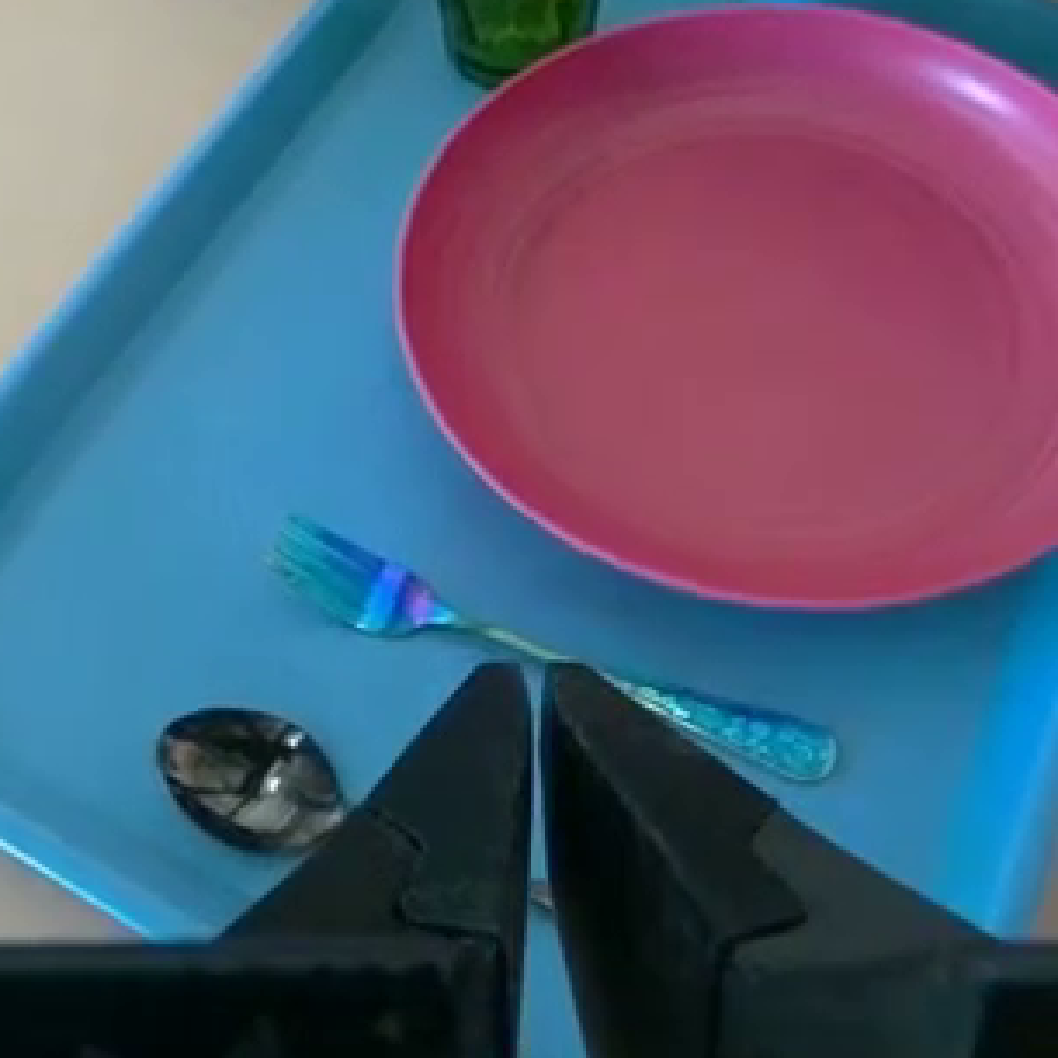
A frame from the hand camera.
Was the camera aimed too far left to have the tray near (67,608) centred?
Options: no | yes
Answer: no
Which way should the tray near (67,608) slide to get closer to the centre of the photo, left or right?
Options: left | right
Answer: right
